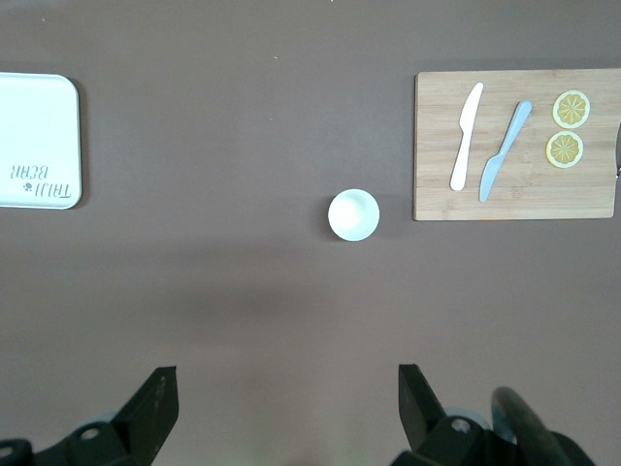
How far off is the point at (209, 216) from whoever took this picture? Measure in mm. 644 millimetres
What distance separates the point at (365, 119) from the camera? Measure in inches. 24.5 inches
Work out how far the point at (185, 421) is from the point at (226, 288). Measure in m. 0.266 metres
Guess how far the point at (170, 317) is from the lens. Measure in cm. 66.6 centimetres
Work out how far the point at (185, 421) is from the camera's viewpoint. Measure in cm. 68.8 centimetres
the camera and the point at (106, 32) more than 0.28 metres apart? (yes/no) Yes
